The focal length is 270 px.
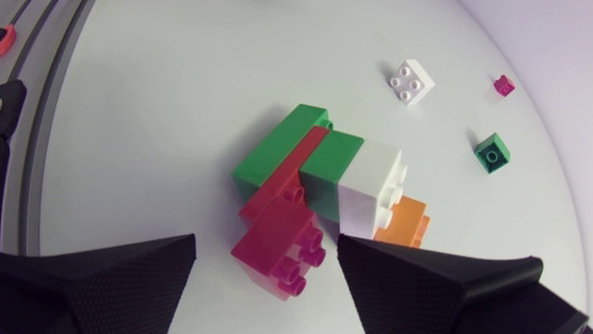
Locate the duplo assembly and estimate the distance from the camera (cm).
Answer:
[330,184], 11.7 cm

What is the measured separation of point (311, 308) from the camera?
0.137 metres

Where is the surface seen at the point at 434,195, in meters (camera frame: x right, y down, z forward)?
(0.115, 0.023, 0.204)

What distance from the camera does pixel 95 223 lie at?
0.380 feet

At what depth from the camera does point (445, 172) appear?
0.725 feet

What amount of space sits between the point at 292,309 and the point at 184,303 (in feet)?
0.187

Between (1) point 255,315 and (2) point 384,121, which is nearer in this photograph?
(1) point 255,315

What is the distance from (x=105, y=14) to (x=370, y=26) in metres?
0.290

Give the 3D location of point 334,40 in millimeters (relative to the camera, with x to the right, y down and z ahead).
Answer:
(40, -126, 250)

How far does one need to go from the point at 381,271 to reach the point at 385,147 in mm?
60

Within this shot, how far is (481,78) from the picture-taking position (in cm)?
36.7

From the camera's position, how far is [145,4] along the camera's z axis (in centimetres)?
19.9

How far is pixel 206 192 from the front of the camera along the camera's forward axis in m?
0.146

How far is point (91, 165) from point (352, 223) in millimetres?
150

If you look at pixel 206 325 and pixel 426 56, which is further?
pixel 426 56

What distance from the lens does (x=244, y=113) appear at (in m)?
0.177

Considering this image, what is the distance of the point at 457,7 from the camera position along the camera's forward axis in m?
0.569

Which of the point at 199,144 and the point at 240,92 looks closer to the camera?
the point at 199,144
